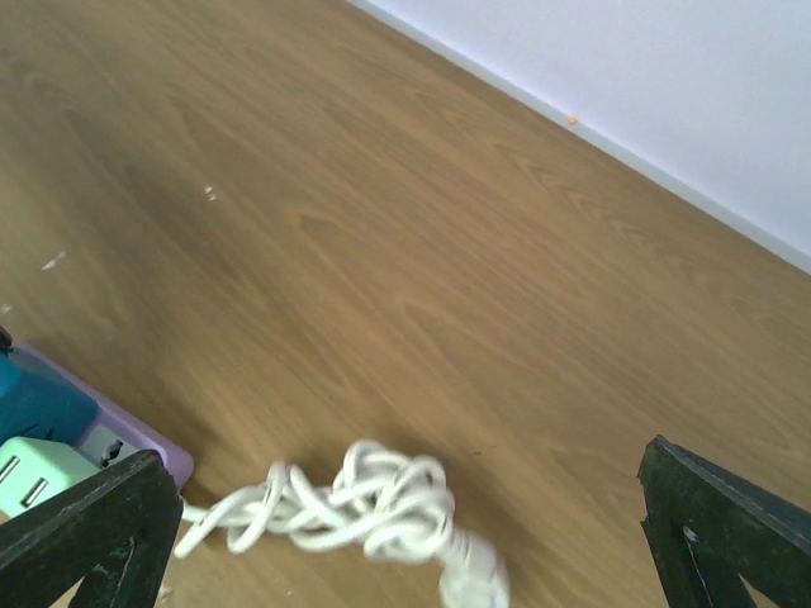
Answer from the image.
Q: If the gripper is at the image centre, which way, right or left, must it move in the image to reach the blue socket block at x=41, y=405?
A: Left.
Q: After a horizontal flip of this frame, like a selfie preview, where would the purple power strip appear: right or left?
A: Right.
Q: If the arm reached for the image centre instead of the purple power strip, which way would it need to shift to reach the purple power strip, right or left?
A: Left.
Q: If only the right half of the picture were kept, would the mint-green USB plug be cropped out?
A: Yes.
